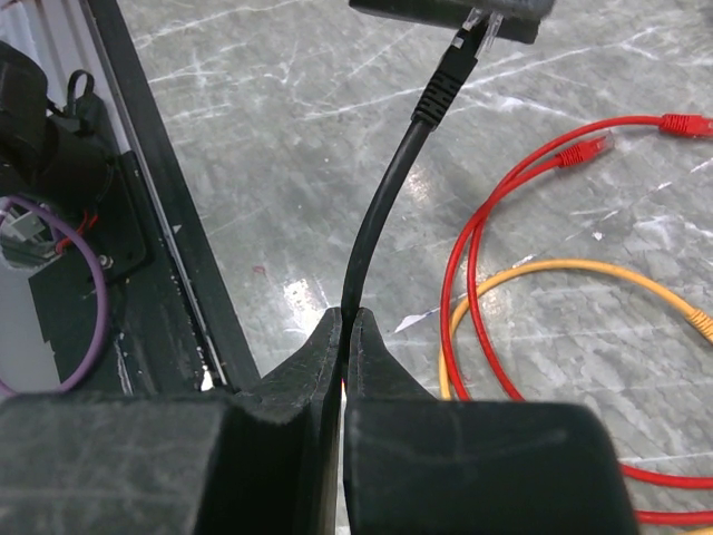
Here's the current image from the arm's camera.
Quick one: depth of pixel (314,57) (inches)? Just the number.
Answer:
15.3
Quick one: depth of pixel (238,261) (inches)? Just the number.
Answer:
13.7
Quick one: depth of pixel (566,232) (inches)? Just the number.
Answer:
11.8
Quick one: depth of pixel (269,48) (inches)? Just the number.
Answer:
15.9
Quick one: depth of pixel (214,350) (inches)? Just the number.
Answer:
13.2
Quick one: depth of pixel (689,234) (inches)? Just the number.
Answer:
11.1
